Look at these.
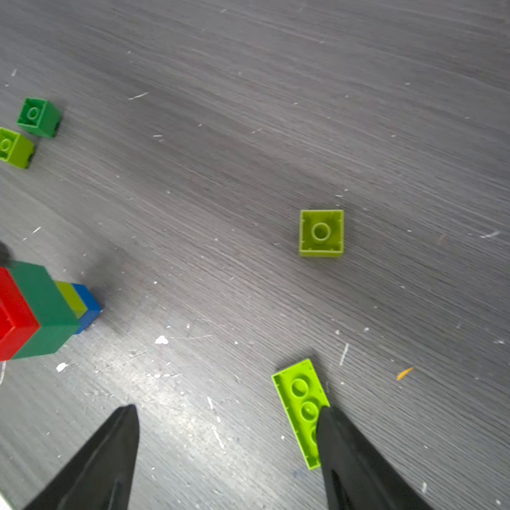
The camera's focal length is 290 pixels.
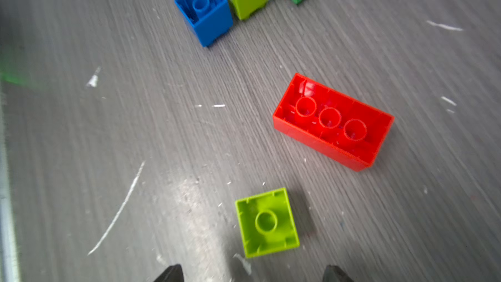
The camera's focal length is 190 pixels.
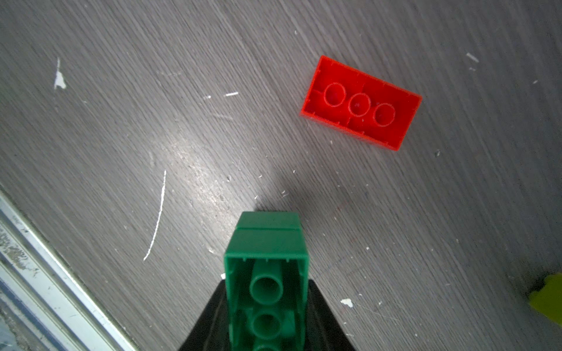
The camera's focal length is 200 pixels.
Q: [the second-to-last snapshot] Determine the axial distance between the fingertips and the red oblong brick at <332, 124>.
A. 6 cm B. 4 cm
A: A. 6 cm
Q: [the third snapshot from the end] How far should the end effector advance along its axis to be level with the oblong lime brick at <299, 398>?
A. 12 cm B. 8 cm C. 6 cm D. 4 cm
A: B. 8 cm
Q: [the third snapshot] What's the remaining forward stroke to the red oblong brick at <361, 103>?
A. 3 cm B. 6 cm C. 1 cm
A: B. 6 cm
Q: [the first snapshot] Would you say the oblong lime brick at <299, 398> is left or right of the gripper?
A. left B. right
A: B. right
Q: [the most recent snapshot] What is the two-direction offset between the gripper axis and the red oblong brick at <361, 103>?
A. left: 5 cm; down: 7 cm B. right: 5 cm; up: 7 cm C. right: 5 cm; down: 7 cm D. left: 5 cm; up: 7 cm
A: B. right: 5 cm; up: 7 cm
